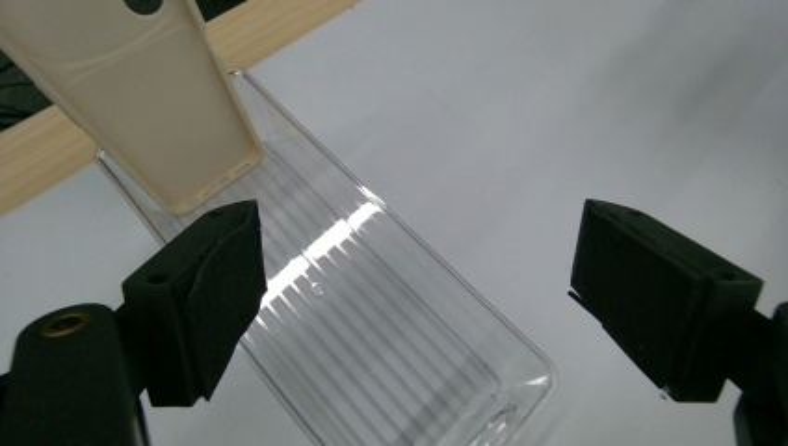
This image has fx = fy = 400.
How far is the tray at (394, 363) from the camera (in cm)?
26.3
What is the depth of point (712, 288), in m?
0.065
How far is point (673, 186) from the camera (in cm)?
31.5
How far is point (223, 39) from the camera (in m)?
0.383
